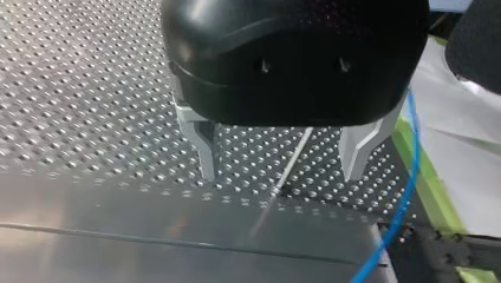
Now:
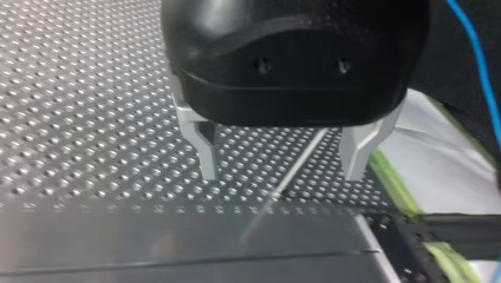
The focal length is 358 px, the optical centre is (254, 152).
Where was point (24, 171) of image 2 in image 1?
[32, 141]
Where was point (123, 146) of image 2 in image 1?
[129, 129]
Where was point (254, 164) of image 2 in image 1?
[260, 157]
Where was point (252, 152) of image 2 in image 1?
[263, 146]
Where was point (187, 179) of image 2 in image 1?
[182, 164]
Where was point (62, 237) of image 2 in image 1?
[44, 200]
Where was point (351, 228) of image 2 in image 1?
[360, 236]
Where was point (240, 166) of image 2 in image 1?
[245, 158]
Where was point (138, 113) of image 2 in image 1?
[155, 101]
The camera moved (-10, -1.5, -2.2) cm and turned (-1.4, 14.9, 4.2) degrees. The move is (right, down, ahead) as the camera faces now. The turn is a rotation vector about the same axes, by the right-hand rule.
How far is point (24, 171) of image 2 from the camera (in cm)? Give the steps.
Match in image 1: (32, 141)
Lens distortion: small
Corrected for the turn = (32, 141) rotated by (1.4, -14.9, -4.2) degrees = (-127, 153)
Parallax in x = -127 - 24 = -151 px
Pixels from centre = -127 - 254 = -381 px
Depth = (focal length × move right - pixels from centre × move ahead) / parallax = (358 × (-10) - (-381) × (-2.2)) / (-151) = (-3580 - 838.2) / (-151) = -4418.2 / (-151) = 29.3 cm
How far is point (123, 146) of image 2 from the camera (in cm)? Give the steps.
Match in image 1: (129, 129)
Lens distortion: small
Corrected for the turn = (129, 129) rotated by (1.4, -14.9, -4.2) degrees = (9, 131)
Parallax in x = 9 - 123 = -114 px
Pixels from centre = 9 - 254 = -245 px
Depth = (focal length × move right - pixels from centre × move ahead) / parallax = (358 × (-10) - (-245) × (-2.2)) / (-114) = (-3580 - 539) / (-114) = -4119 / (-114) = 36.1 cm
